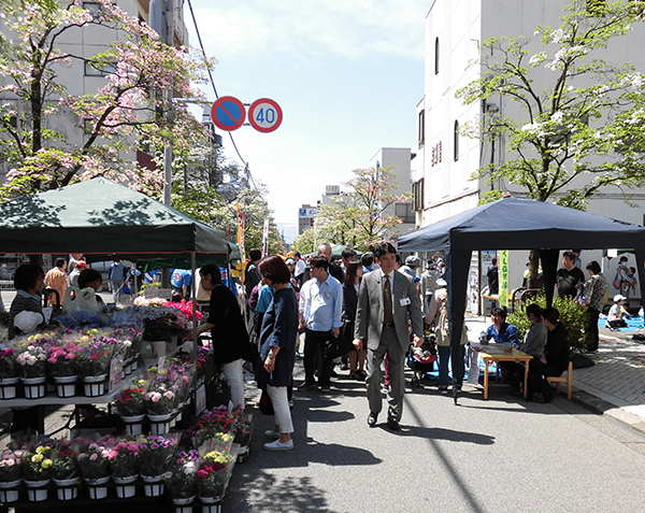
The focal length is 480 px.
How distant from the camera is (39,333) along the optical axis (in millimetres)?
4102

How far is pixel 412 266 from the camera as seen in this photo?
27.5ft

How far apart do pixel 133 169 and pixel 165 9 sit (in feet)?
13.3

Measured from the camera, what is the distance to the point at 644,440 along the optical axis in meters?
5.32

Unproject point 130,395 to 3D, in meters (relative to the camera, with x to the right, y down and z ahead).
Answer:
(-1.54, 1.11, 3.88)

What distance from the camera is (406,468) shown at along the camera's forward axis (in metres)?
4.51

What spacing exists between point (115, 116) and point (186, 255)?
3.29m

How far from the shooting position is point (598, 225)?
7016 mm

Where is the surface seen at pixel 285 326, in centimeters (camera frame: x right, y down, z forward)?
(-37, 69, 477)

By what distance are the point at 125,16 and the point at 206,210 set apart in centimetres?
1013

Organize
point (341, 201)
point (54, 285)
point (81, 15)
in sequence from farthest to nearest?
point (341, 201)
point (54, 285)
point (81, 15)

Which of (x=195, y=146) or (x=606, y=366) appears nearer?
(x=606, y=366)

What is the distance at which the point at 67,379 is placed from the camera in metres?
3.69

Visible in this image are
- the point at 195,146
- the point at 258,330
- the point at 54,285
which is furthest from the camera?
the point at 195,146

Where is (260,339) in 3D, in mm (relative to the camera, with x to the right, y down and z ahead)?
(-649, 869, 5070)

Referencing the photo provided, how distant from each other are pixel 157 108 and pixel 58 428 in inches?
224

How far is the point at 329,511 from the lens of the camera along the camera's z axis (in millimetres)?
3711

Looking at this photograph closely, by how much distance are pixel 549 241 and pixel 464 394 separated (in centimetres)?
256

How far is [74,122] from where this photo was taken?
26641 millimetres

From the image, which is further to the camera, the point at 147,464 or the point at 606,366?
the point at 606,366

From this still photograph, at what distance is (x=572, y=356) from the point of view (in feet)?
29.3

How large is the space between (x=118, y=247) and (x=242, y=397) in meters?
2.20

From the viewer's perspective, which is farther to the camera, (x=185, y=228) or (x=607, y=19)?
(x=607, y=19)
